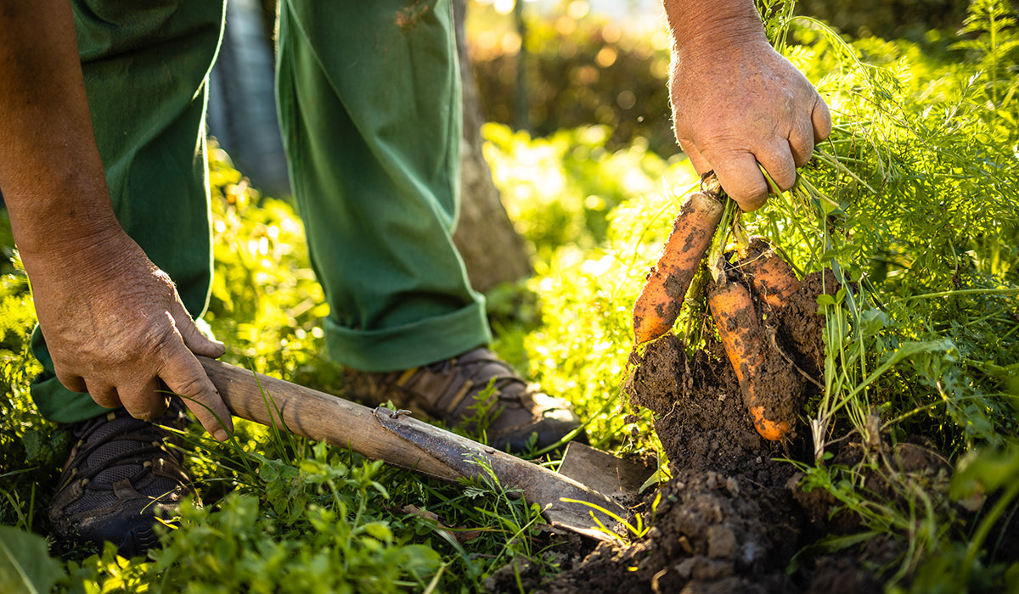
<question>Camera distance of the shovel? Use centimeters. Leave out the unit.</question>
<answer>51.7</answer>
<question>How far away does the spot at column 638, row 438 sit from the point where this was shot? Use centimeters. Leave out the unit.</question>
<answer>56.4</answer>
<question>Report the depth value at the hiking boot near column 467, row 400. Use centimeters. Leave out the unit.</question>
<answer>67.7</answer>
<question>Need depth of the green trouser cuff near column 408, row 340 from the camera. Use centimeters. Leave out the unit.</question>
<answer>69.0</answer>
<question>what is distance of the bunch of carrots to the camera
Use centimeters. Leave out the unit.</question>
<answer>49.6</answer>
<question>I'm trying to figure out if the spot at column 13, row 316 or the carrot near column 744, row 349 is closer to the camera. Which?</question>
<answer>carrot near column 744, row 349</answer>
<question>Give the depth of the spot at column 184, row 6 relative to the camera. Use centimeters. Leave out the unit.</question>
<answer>57.5</answer>
